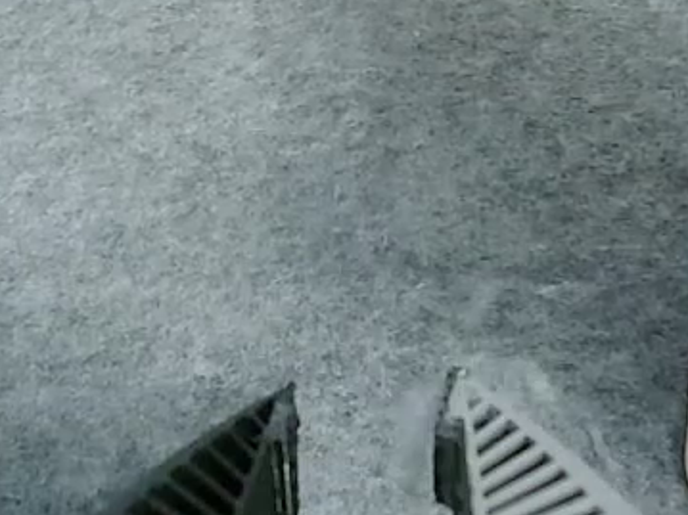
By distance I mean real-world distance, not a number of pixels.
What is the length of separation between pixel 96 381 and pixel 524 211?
0.435 ft

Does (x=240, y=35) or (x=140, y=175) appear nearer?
(x=140, y=175)

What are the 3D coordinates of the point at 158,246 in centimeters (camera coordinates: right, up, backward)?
(-5.8, 0.4, -26.9)

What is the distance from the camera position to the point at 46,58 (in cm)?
33.2

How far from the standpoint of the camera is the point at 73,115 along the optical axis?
0.311 metres

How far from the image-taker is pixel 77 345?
0.827 feet

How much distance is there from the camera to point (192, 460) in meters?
0.116

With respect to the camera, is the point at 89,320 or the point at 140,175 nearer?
the point at 89,320

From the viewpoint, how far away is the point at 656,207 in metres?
0.249

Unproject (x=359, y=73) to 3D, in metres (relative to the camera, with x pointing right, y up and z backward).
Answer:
(0.005, 0.063, -0.301)

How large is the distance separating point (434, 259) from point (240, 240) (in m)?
0.060

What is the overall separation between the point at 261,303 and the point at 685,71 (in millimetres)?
153

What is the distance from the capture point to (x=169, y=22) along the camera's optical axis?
333 millimetres

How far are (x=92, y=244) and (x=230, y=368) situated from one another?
0.069 meters

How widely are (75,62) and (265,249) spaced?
0.124 metres

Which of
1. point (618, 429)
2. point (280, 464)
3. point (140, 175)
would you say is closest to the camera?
point (280, 464)

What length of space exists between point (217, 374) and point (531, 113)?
12.9 cm

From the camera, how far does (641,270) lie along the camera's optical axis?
237mm

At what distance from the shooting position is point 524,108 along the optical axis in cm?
27.9

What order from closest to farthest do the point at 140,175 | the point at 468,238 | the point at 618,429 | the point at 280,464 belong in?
the point at 280,464 < the point at 618,429 < the point at 468,238 < the point at 140,175

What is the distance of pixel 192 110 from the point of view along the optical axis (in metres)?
0.303

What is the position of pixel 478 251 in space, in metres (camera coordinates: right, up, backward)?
(0.039, 0.002, -0.249)

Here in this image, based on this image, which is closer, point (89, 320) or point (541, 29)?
point (89, 320)
